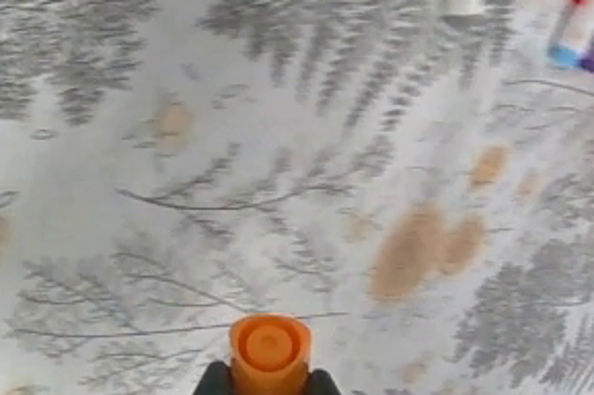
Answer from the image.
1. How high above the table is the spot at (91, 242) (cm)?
around 0.0 centimetres
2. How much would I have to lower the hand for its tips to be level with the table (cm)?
around 10.8 centimetres
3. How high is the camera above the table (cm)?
around 18.8 centimetres
